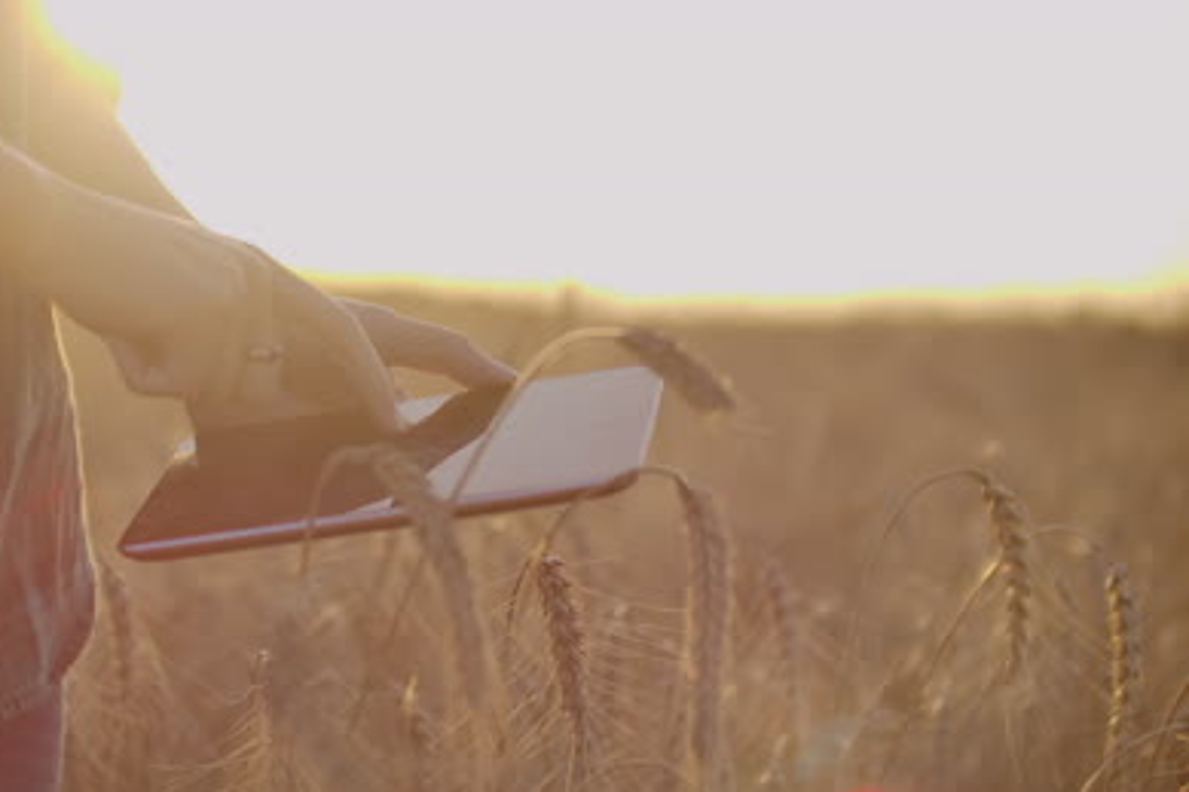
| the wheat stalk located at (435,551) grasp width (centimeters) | 1.2 |
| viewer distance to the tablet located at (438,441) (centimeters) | 109.6 |
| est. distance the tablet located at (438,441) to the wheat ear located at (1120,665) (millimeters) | 375 |
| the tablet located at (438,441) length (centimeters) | 22.8 |
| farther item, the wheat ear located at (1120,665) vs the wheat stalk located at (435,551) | wheat ear |
